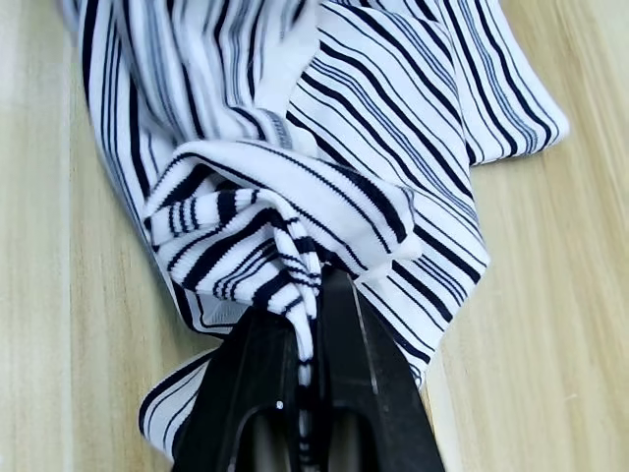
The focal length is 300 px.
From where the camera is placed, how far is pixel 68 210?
0.411 feet

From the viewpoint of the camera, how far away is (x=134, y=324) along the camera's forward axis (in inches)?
4.83

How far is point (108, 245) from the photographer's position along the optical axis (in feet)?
0.412

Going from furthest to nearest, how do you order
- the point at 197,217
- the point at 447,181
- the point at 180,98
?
the point at 447,181 → the point at 180,98 → the point at 197,217

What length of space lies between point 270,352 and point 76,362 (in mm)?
105

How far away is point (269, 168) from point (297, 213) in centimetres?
1.5

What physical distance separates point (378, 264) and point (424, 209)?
0.041 m

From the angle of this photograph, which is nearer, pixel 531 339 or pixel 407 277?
pixel 407 277

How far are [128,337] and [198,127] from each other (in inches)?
3.45

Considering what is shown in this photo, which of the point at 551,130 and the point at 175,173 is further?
the point at 551,130

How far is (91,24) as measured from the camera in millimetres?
123

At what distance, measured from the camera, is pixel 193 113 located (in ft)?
0.351

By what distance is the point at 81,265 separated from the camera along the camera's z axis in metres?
0.123

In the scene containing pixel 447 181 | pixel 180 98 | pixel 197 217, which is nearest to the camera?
pixel 197 217

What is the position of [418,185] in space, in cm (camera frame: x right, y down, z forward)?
(4.5, -3.0, 13.0)

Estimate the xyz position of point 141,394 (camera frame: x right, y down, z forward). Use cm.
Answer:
(-6.9, 5.6, 11.9)

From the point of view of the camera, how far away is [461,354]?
14.1cm

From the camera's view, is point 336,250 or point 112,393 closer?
point 336,250

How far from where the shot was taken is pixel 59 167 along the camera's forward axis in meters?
0.127

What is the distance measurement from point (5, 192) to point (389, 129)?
0.545ft

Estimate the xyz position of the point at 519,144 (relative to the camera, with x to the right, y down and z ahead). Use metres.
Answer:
(0.108, -0.057, 0.157)

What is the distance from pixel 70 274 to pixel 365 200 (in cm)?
12.3

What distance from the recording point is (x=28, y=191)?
0.407 feet
